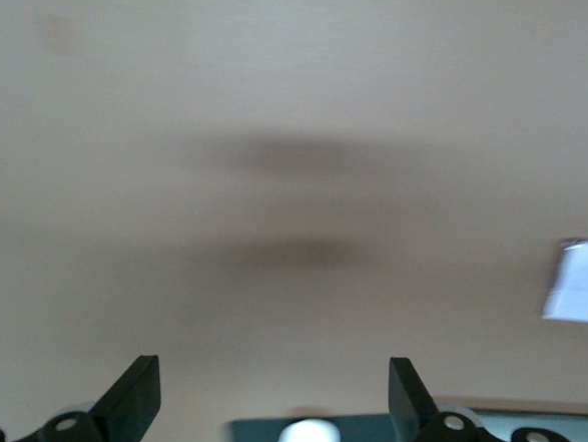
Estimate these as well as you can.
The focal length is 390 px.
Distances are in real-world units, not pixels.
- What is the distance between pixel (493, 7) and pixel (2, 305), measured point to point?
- 0.534 m
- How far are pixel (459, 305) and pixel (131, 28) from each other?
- 0.398 m
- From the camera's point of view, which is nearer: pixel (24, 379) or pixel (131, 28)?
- Pixel (131, 28)
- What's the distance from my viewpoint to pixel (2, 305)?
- 0.399 m
